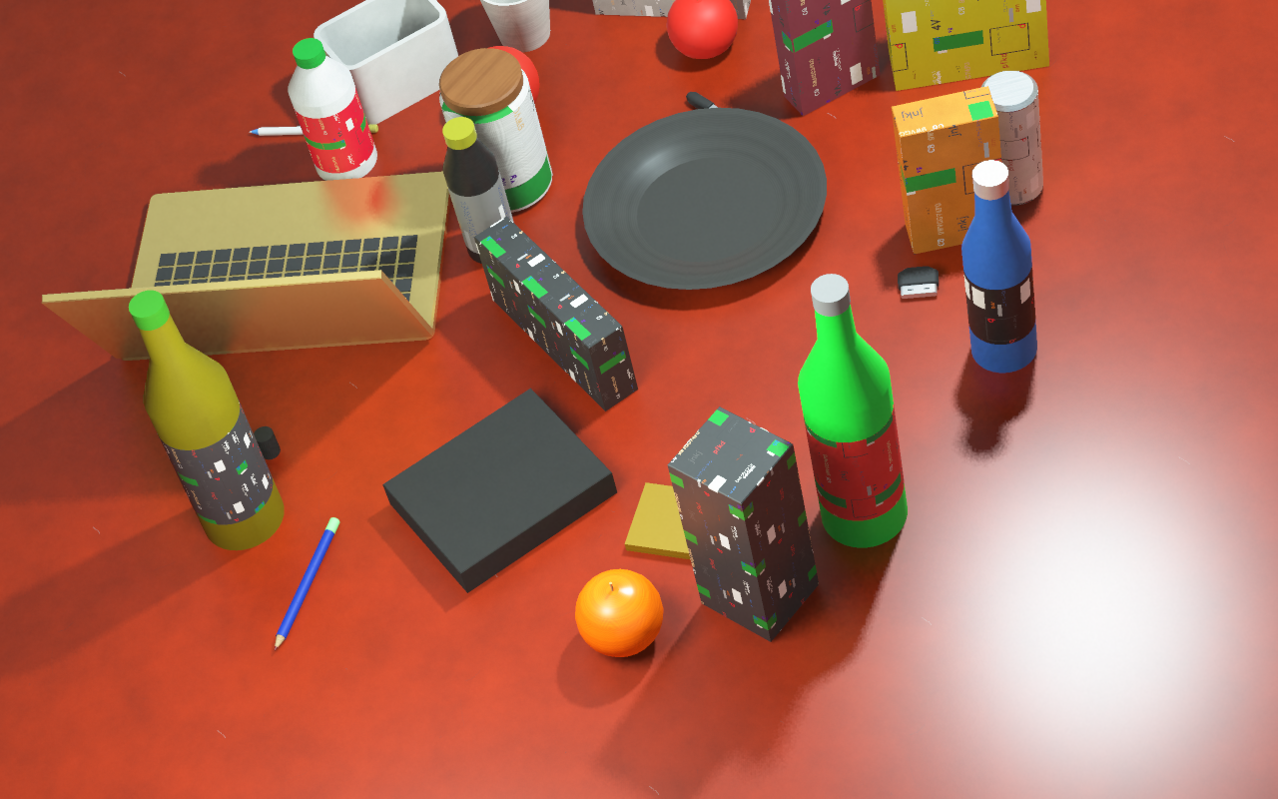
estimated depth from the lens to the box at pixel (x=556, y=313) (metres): 2.42
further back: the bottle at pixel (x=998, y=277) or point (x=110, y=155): point (x=110, y=155)
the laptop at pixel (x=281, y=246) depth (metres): 2.64
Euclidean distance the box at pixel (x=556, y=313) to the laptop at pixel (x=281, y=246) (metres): 0.36
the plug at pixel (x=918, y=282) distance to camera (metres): 2.48
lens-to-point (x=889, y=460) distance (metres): 2.24
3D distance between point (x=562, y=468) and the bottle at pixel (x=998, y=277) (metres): 0.42
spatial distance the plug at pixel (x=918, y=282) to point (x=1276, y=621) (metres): 0.48
